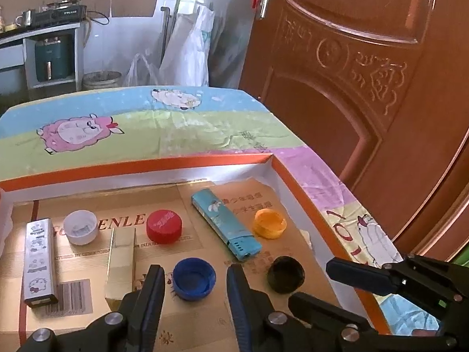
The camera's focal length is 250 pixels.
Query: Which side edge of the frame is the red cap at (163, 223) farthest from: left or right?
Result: Right
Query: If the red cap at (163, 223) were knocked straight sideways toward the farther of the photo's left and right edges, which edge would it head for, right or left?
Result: Right
